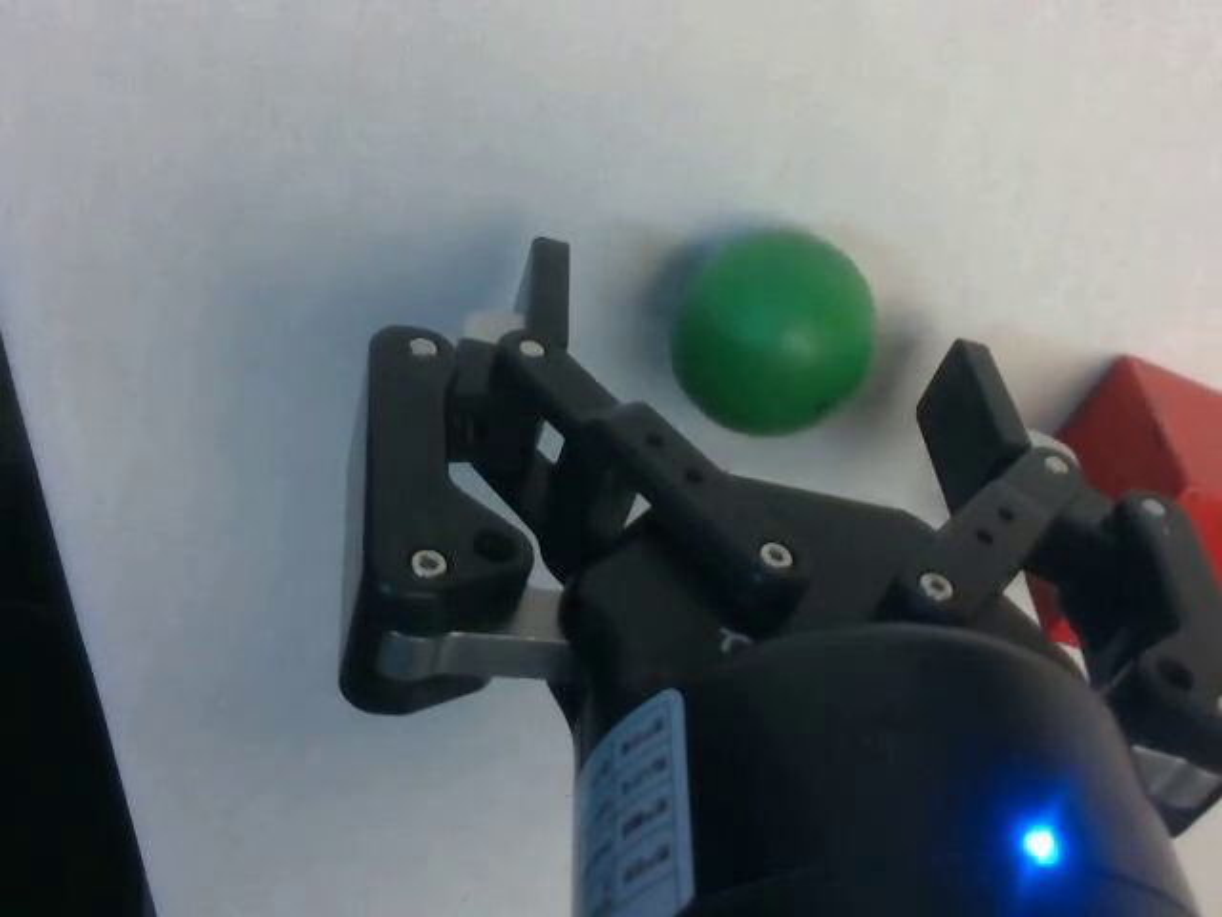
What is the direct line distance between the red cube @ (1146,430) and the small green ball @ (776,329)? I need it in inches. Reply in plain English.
The red cube @ (1146,430) and the small green ball @ (776,329) are 3.5 inches apart.
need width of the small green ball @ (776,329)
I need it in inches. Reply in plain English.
A grasp on the small green ball @ (776,329) requires a jaw opening of about 1.6 inches.
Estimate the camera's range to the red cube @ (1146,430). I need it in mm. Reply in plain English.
From the viewpoint of this photo, the red cube @ (1146,430) is 252 millimeters away.
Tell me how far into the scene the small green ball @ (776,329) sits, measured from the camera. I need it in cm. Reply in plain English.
The small green ball @ (776,329) has a depth from the camera of 22.7 centimeters.
